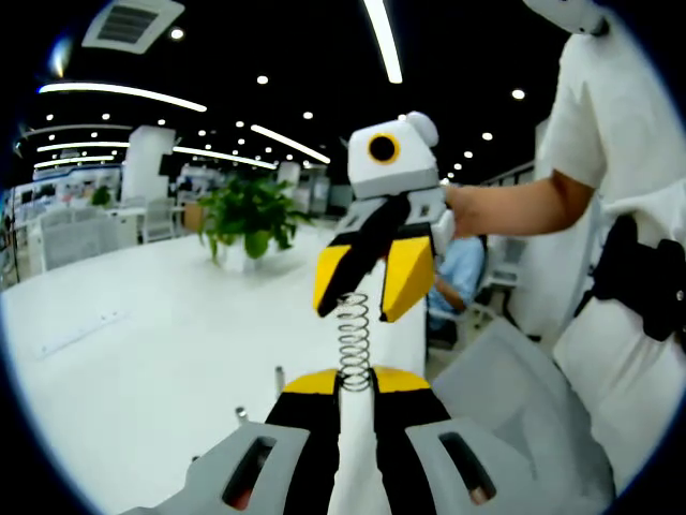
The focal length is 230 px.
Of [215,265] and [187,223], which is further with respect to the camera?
[187,223]

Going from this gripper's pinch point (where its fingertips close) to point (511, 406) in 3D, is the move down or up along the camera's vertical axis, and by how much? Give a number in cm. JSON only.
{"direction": "down", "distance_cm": 9.4}

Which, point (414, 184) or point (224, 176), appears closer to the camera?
point (414, 184)

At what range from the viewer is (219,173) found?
4.811 m

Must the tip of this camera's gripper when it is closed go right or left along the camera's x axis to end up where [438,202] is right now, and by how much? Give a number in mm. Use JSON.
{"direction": "right", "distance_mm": 60}

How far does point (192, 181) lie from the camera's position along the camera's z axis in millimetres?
4303

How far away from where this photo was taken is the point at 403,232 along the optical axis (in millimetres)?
130

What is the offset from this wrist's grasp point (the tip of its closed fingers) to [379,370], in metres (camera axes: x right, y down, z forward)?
(0.010, -0.007, -0.016)

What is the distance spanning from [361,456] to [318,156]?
240.19 inches

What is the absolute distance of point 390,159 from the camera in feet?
0.556

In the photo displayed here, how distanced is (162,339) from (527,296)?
2.583 meters

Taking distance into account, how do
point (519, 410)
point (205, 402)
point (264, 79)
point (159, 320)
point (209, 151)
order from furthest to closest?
point (209, 151), point (264, 79), point (159, 320), point (205, 402), point (519, 410)

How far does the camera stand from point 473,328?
6.667ft

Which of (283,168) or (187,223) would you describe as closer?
(187,223)

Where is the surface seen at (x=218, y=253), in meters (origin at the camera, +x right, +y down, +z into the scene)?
(-0.442, -0.030, 0.667)

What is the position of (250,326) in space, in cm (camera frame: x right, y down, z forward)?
(-19.4, 12.4, 39.8)

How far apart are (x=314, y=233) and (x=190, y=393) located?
1399 millimetres

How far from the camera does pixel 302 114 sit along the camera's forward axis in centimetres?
388.5

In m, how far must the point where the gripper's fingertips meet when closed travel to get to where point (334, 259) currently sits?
0.064

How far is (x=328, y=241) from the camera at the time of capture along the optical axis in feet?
4.390

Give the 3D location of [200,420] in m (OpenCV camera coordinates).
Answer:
(-0.178, 0.187, 0.177)

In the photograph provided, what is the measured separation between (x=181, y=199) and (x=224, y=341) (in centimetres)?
570.6

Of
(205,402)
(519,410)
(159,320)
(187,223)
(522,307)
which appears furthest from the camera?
(187,223)

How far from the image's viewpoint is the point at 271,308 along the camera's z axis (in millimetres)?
483

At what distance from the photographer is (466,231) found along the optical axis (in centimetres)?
26.7

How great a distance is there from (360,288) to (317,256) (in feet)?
1.122

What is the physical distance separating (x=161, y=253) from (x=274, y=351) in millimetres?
736
